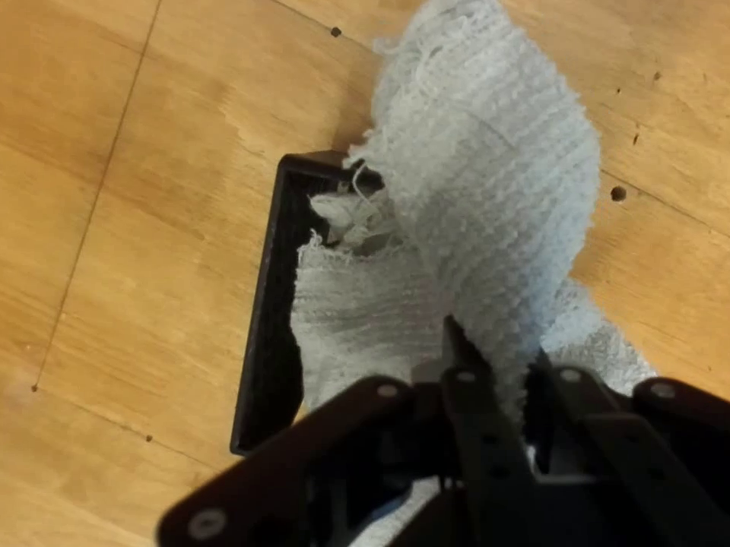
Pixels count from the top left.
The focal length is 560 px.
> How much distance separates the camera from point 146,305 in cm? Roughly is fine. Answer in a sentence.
The depth is 38cm.
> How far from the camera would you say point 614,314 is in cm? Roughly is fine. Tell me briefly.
About 36cm from the camera.
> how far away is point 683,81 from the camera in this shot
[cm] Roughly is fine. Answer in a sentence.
I'd say 32cm.
